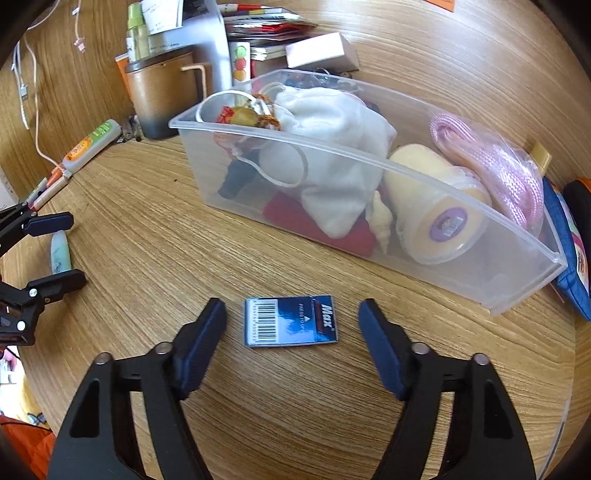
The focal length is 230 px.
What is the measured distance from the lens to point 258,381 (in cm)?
10.1

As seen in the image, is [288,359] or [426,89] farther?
[426,89]

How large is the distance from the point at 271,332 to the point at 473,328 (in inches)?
5.52

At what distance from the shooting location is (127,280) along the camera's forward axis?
0.128 m

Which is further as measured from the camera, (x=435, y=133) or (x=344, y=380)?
(x=435, y=133)

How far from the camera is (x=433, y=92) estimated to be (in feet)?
0.689

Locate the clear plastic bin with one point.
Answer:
(369, 174)

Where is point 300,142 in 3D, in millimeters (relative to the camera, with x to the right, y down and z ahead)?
(4, -45, 92)

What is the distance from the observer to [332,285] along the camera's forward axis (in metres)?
0.135

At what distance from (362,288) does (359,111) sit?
112 mm

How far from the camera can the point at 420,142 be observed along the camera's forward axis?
0.195m

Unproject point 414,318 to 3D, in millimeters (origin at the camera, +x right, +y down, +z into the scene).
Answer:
(76, 45, 122)

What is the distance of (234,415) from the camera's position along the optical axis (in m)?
0.089

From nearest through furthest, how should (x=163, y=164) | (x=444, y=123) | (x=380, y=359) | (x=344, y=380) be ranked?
(x=380, y=359)
(x=344, y=380)
(x=444, y=123)
(x=163, y=164)

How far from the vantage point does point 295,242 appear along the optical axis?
0.153m

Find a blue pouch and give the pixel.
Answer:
[569, 244]

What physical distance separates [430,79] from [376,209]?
0.261 meters

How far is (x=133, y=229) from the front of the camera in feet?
0.505
